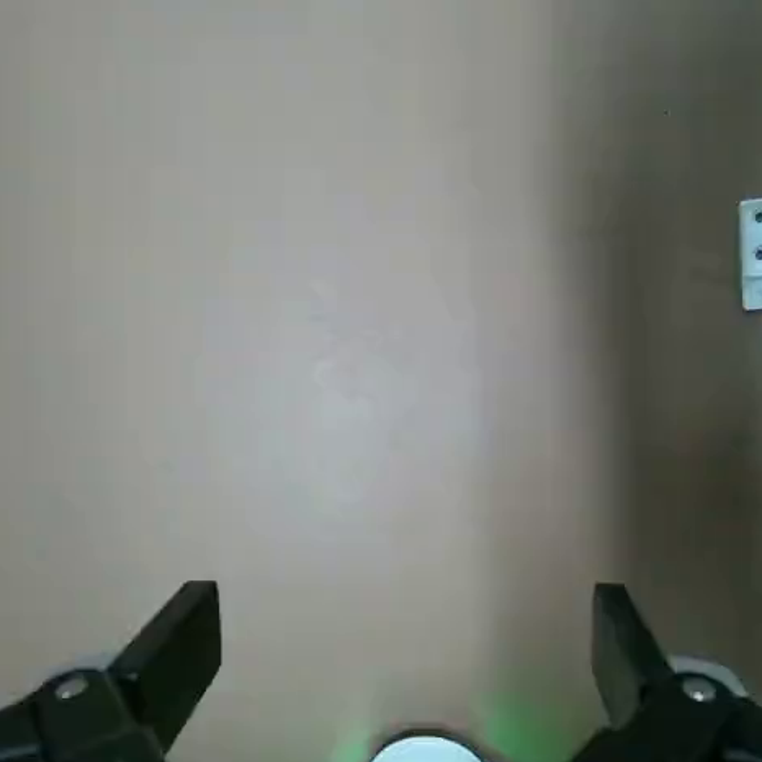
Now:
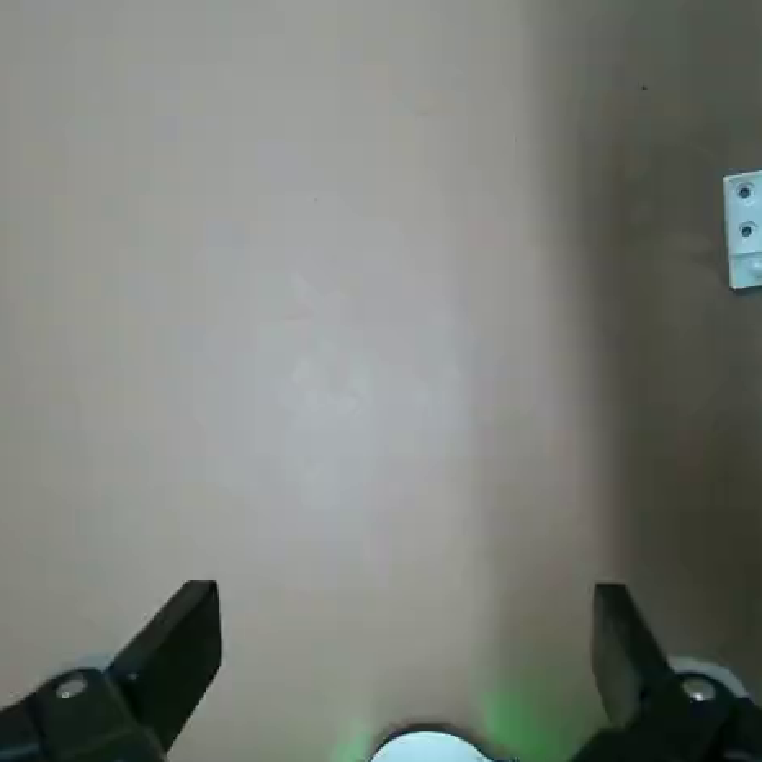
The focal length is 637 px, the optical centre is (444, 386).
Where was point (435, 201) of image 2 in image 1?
[457, 213]
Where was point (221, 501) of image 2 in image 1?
[231, 499]
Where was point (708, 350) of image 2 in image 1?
[718, 369]
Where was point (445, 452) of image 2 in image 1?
[456, 459]
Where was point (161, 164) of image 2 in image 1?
[188, 165]
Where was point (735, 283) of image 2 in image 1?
[747, 304]
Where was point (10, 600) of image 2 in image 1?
[15, 591]
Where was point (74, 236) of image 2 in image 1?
[99, 232]
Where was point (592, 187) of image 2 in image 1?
[611, 205]
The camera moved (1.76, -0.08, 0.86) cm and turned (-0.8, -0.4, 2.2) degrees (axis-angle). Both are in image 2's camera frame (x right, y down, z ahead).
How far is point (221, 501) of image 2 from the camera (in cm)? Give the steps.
Same point in image 1: (231, 499)
Lens distortion: small
With the camera's turn undone = (231, 499) rotated by (0.8, 0.4, -2.2) degrees = (241, 498)
Shift in x = 241 - 221 = 20 px
Pixels from centre = 241 - 444 = -203 px
Depth = (focal length * move right - pixels from centre * move ahead) / shift = (637 * 1.76 - (-203) * 0.86) / 20 = (1121.12 - (-174.58)) / 20 = 1295.7 / 20 = 64.8 cm
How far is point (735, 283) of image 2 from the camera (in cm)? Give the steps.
Same point in image 1: (747, 304)
Lens distortion: small
With the camera's turn undone = (747, 304) rotated by (0.8, 0.4, -2.2) degrees = (750, 283)
Shift in x = 750 - 735 = 15 px
Pixels from centre = 750 - 444 = 306 px
Depth = (focal length * move right - pixels from centre * move ahead) / shift = (637 * 1.76 - 306 * 0.86) / 15 = (1121.12 - 263.16) / 15 = 857.96 / 15 = 57.2 cm
